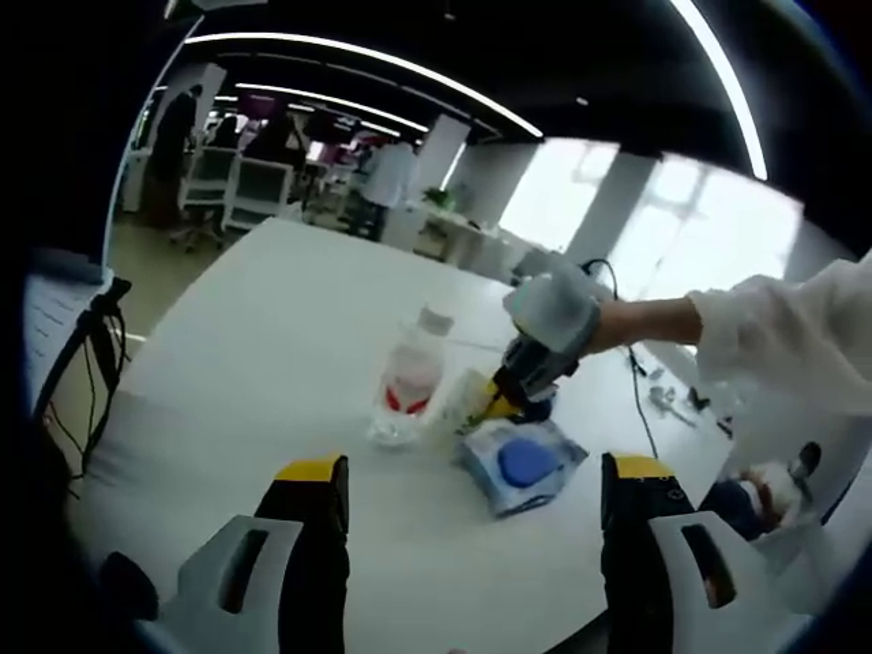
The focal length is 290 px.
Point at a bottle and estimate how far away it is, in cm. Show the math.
Location: (416, 361)
Edges: (385, 369), (436, 386)
Size in pixels = sqrt((436 - 385)**2 + (386 - 369)**2) = 54 px
Physical size ~ 5.4 cm
Distance = focal length * physical size / size in pixels = 290 * 5.4 / 54 = 29.0 cm
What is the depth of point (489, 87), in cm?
315.9
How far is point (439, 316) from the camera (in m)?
0.26
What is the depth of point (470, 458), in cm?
33.6
